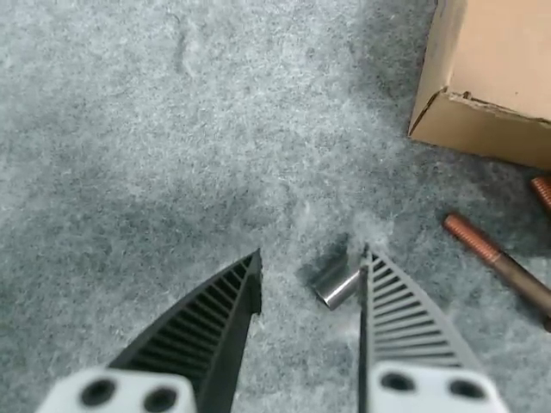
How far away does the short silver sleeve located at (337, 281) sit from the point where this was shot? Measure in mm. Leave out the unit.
184
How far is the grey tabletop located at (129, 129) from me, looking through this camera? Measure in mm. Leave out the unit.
215
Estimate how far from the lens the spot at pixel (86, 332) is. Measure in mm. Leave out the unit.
190
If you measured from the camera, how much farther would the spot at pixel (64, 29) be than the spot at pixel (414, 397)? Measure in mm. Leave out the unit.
163
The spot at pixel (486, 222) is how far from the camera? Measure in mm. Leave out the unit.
192
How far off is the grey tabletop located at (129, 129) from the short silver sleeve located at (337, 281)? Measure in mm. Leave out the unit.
138
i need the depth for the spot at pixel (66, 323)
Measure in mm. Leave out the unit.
192
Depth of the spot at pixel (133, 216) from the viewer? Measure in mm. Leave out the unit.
203
